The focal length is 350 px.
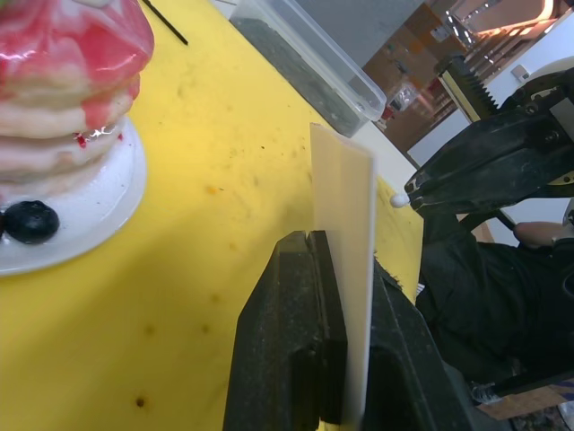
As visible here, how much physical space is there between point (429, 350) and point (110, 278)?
106 mm

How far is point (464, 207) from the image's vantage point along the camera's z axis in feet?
0.41

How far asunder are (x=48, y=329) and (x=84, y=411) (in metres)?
0.03

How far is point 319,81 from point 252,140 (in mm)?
187

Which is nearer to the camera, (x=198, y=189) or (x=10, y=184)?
(x=10, y=184)

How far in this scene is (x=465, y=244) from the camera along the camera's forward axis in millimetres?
966

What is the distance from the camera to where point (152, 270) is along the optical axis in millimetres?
135

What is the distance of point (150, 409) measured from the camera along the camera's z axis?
0.10m

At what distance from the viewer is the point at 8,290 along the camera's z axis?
0.10m

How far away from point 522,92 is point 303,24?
0.34 metres

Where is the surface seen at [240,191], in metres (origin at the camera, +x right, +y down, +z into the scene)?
(-0.027, -0.013, 0.202)

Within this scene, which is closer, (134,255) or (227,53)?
(134,255)

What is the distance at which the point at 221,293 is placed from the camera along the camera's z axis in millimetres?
149

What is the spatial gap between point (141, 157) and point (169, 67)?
106 millimetres

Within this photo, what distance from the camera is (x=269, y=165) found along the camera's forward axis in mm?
238

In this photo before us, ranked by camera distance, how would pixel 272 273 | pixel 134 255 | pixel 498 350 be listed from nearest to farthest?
pixel 272 273
pixel 134 255
pixel 498 350

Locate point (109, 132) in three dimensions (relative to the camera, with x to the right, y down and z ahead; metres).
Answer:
(-0.063, -0.029, 0.124)

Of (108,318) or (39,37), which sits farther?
(108,318)

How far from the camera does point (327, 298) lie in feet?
0.22

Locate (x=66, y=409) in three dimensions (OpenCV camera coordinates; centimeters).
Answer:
(-5.8, 5.1, 9.2)

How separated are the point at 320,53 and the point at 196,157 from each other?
31.5 centimetres

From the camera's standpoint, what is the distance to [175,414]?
0.353 ft

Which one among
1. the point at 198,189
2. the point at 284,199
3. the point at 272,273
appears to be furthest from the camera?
the point at 284,199
